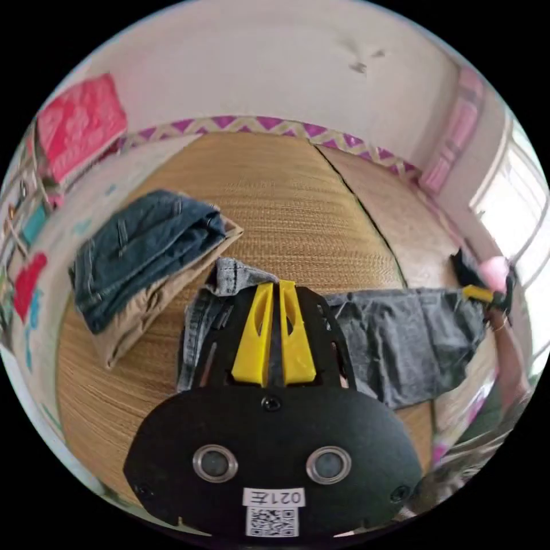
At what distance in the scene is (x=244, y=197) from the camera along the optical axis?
61.2cm

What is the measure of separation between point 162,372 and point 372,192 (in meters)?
1.399

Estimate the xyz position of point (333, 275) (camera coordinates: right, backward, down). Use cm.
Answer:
(16.7, -46.7, -1.5)

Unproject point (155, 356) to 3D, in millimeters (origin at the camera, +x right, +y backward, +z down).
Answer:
(-284, -286, 177)

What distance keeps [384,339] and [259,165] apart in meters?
1.025

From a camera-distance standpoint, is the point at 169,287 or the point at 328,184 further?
the point at 328,184

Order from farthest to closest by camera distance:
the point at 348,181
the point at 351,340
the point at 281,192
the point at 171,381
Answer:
the point at 348,181 > the point at 281,192 > the point at 351,340 > the point at 171,381

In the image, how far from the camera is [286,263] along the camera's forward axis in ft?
1.528

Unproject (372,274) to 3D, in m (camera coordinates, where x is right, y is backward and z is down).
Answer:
(0.325, -0.497, -0.020)

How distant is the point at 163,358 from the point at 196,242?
1.015 ft

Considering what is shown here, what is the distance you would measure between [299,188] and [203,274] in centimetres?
61.8

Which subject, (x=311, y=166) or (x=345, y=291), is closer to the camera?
(x=345, y=291)

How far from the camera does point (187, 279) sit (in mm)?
379

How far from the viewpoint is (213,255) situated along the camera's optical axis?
0.427 m

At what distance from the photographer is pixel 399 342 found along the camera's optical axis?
1.254ft

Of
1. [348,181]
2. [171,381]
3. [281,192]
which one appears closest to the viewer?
[171,381]

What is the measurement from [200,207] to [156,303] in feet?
0.952

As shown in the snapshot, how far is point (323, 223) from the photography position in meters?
0.594

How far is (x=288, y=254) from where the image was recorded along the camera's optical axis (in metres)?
0.484

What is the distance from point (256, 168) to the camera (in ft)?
2.573

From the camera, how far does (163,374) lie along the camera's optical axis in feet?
0.891

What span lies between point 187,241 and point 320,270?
0.389m
